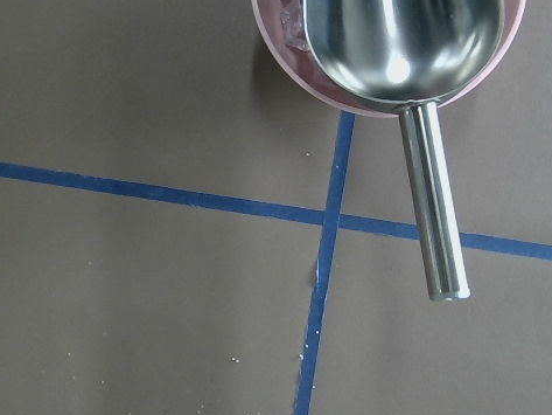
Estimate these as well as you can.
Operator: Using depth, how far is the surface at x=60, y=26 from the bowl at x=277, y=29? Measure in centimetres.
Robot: 15.7 cm
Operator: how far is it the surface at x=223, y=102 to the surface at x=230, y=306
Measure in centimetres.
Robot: 13.8 cm
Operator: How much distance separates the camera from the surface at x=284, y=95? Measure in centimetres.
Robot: 36.0 cm
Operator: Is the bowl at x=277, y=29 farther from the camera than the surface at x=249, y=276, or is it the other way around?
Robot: the surface at x=249, y=276
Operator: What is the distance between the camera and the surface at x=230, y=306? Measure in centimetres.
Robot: 37.0 cm
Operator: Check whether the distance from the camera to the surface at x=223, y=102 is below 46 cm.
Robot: yes
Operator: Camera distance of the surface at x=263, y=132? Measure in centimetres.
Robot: 36.2 cm
